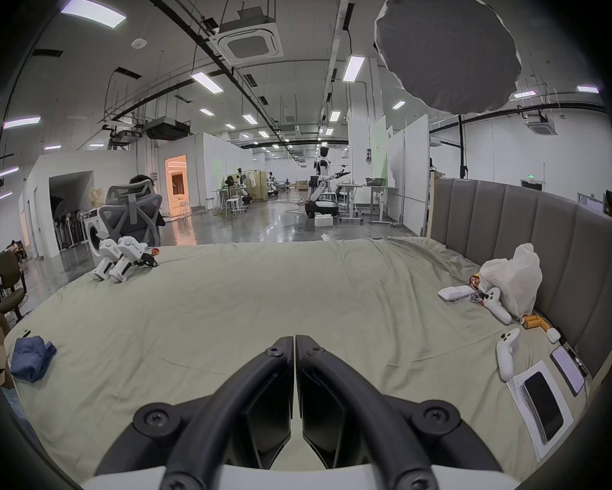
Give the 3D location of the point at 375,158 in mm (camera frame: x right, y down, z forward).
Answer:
(1525, -1903, 3884)

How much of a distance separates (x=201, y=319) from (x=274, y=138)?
7.786 m

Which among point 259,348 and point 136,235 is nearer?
point 259,348

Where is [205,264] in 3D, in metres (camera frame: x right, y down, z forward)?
(-0.426, 0.079, 0.754)

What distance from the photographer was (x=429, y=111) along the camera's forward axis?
17.673 ft

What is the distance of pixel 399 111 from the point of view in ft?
18.146

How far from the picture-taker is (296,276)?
63.9 cm

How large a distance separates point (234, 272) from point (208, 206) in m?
6.369

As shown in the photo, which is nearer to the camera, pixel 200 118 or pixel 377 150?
pixel 377 150

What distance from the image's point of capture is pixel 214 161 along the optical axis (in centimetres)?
609.1

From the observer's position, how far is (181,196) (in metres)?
6.096

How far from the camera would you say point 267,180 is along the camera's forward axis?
22.016 ft

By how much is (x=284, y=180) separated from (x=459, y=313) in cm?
701.8

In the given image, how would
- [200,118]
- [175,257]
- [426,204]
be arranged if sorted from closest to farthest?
[175,257] → [426,204] → [200,118]

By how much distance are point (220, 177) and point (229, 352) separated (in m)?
7.277

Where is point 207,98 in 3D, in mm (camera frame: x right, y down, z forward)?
(-3359, -5154, 4988)

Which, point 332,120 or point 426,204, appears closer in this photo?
point 426,204

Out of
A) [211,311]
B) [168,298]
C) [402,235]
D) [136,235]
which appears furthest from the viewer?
[402,235]

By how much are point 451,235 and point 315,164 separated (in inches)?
142.77

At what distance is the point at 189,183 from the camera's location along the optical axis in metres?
5.939

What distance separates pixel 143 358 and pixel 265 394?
0.418 meters

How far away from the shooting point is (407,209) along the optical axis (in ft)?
9.901

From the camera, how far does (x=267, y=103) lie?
6.123 m
